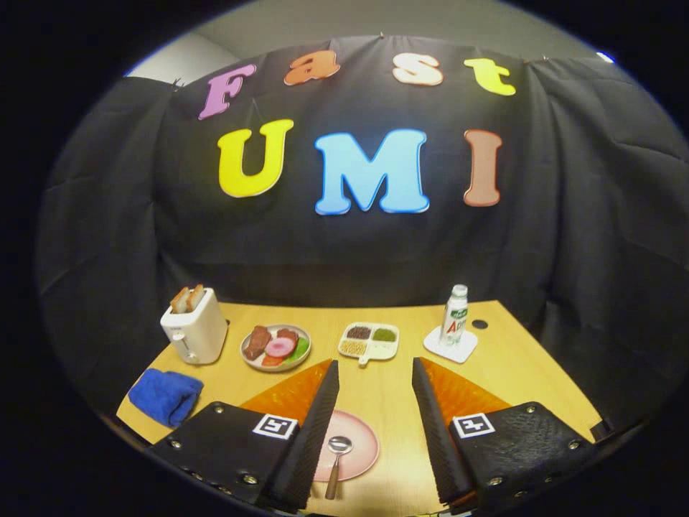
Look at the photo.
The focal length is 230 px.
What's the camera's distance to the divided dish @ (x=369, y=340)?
~57.4 centimetres.
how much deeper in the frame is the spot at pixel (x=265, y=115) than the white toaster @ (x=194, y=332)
~14.6 centimetres.
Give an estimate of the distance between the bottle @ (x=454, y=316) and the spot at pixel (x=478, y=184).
~46.9 centimetres.
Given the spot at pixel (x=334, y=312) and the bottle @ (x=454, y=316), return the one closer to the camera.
The bottle @ (x=454, y=316).
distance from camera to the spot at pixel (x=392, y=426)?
~30.5 centimetres.
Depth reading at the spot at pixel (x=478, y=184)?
~59.7 centimetres.
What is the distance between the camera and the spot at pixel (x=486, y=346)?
~50.2 centimetres.
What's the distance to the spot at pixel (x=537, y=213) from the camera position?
~57.2 centimetres.
